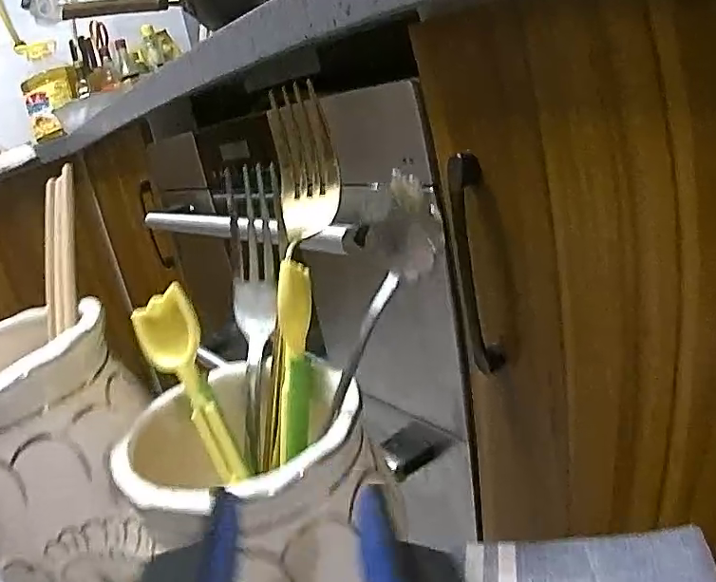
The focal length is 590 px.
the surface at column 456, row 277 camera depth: 418 mm.
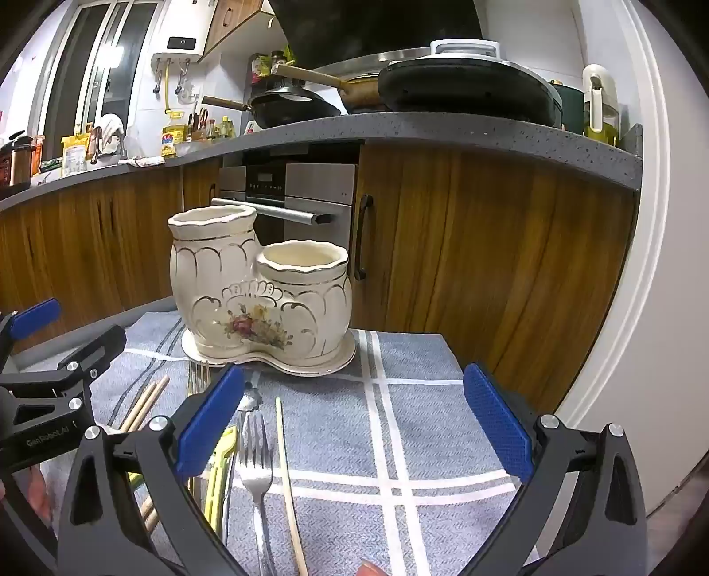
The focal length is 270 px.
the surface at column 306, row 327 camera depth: 217 mm.
